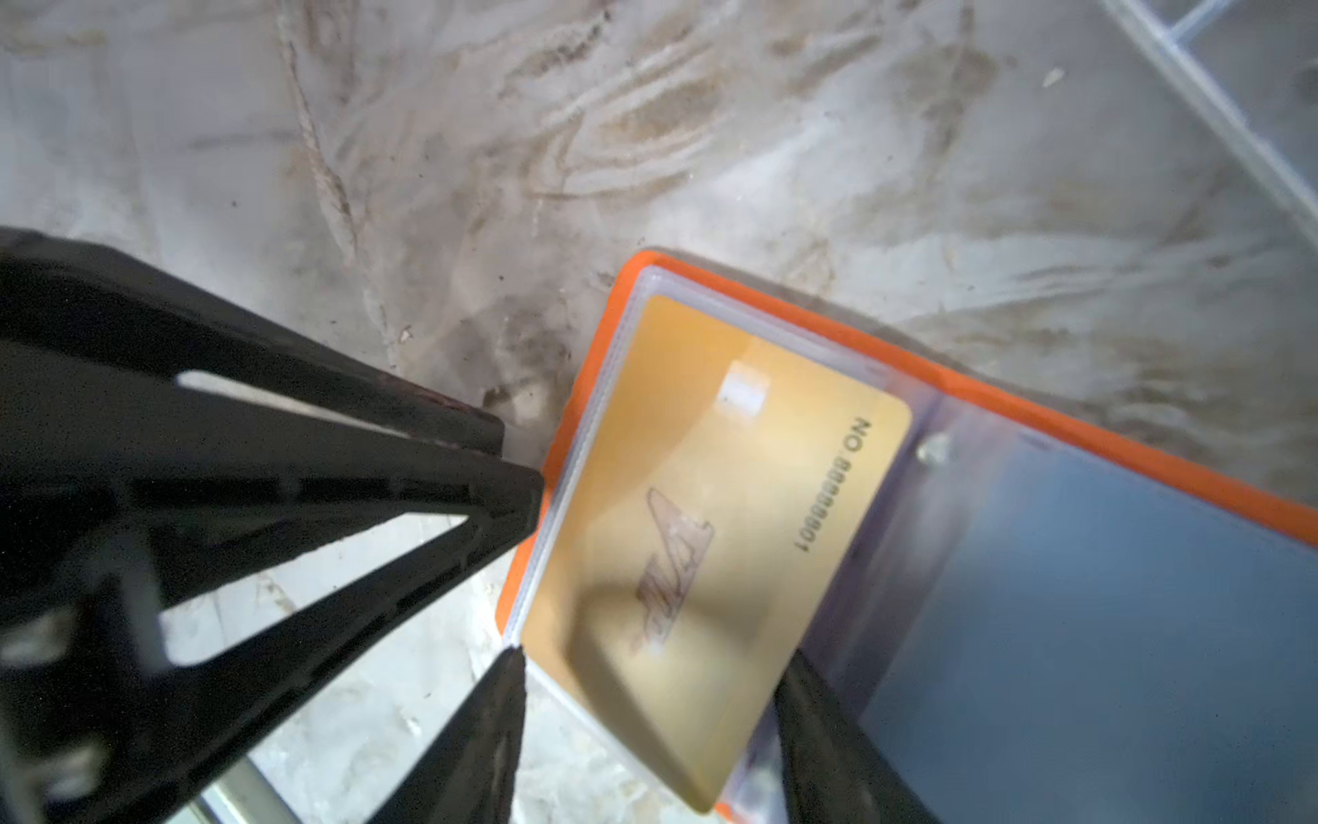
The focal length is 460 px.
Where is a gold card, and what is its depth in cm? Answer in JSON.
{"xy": [712, 513], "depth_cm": 9.0}
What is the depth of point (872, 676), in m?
0.08
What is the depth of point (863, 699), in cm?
8.4
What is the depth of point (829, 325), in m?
0.10
